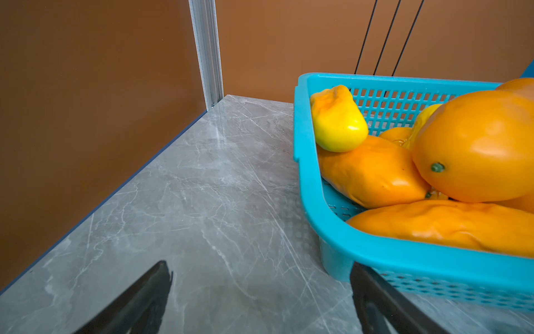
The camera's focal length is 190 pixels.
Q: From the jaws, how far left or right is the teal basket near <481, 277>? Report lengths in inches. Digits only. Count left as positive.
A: -3.4
